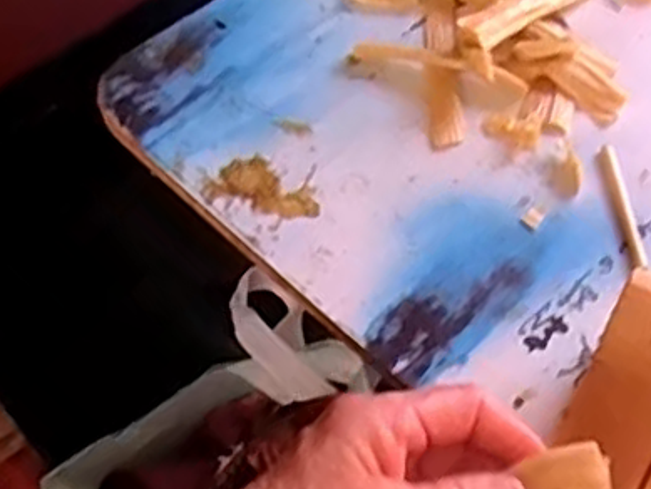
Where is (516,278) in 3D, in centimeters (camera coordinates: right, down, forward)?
(9.0, 1.6, 44.5)

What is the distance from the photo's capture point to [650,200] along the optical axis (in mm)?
469

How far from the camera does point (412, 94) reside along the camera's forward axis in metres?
0.51

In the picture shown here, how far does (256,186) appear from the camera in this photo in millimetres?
476

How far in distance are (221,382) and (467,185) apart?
0.28 meters

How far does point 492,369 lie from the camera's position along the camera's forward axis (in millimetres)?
419

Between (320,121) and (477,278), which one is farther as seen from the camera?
(320,121)

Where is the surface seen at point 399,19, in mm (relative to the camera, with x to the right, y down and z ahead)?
(41, -126, 538)

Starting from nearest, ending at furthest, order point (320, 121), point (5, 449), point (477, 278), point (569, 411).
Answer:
1. point (569, 411)
2. point (477, 278)
3. point (320, 121)
4. point (5, 449)

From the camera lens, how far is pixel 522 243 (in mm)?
457

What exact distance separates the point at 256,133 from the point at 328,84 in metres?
0.05

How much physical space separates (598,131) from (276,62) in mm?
176

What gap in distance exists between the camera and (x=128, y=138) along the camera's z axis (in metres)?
0.49

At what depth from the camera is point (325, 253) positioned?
1.494 feet

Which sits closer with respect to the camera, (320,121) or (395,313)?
(395,313)

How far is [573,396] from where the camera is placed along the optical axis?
0.41m

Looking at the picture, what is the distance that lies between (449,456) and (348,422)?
47 mm

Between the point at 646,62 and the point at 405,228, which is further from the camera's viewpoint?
the point at 646,62

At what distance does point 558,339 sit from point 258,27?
0.24 m

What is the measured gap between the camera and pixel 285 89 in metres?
0.52

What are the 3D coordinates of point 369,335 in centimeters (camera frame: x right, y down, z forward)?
(2.0, 4.1, 43.1)

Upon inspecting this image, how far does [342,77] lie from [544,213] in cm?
13.4

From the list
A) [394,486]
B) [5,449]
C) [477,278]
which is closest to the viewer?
[394,486]
